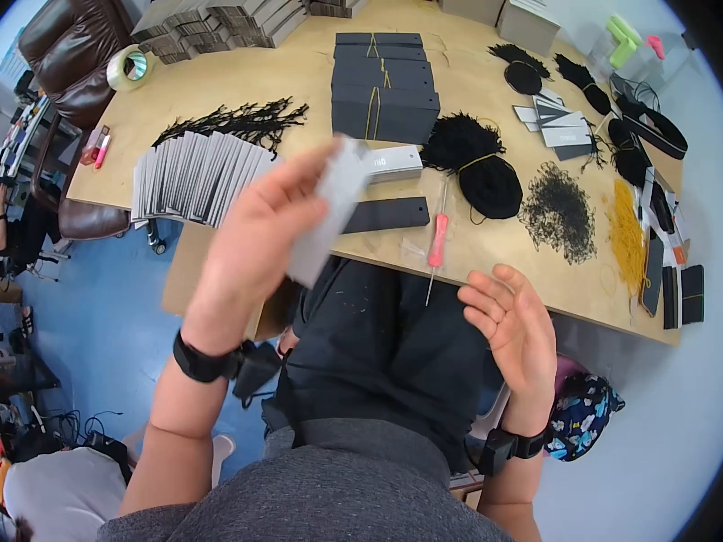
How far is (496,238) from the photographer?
0.322m

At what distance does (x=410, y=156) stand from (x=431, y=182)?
0.047 meters

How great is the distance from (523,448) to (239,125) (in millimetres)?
580

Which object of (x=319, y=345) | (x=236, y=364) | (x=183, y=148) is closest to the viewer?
(x=236, y=364)

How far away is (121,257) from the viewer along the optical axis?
96.9cm

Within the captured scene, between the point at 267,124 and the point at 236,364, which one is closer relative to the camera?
the point at 236,364

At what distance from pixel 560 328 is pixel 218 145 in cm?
114.2

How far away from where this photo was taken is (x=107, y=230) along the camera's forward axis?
664mm

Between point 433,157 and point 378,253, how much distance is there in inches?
6.06

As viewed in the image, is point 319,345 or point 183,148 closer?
point 183,148

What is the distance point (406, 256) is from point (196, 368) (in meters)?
0.247

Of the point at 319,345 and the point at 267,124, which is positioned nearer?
the point at 267,124

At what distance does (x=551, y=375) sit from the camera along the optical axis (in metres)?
0.222

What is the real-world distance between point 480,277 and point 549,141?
301 mm

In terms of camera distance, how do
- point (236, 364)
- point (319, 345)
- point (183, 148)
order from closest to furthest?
point (236, 364) → point (183, 148) → point (319, 345)

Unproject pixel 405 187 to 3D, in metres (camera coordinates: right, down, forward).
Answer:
(0.056, -0.104, 0.333)

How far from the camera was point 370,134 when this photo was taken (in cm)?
32.9

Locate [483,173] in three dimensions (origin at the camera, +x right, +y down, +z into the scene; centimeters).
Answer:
(14.9, -11.8, 29.9)

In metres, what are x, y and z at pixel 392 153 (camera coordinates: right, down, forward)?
(0.038, -0.138, 0.306)

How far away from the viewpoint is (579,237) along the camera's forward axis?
1.058 ft

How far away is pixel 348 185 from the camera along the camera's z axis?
8.45 inches

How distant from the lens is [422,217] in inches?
12.06

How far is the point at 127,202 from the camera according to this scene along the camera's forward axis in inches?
12.99
